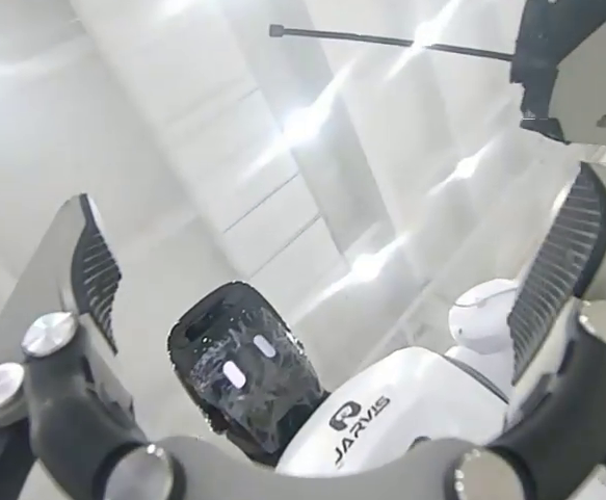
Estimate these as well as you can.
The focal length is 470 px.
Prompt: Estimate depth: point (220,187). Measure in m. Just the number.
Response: 5.91

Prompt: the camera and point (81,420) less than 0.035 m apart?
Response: No

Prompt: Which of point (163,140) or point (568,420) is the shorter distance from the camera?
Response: point (568,420)

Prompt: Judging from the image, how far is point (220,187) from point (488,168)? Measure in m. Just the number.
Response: 4.33

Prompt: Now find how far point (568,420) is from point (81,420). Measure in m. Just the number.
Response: 0.07

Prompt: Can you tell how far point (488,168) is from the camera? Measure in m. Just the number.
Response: 7.32

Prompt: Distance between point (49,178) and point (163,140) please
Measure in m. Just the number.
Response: 1.26

